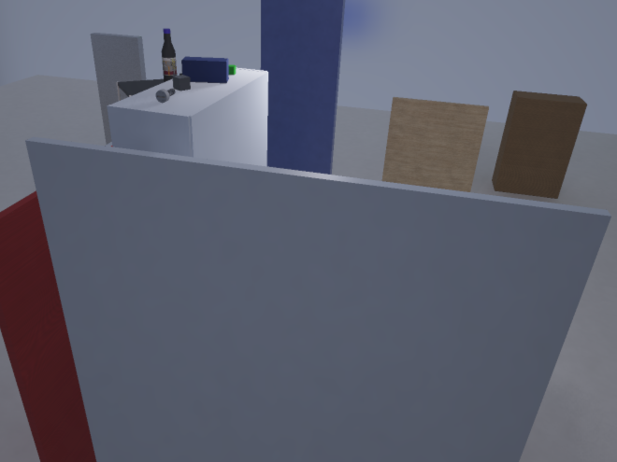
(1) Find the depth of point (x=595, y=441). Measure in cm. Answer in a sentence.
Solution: Relative to the camera, point (x=595, y=441) sits at a depth of 196.5 cm.
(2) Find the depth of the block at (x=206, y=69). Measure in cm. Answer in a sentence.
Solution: Relative to the camera, the block at (x=206, y=69) sits at a depth of 106.8 cm.
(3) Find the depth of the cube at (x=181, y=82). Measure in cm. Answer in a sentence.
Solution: Relative to the camera, the cube at (x=181, y=82) sits at a depth of 100.6 cm.
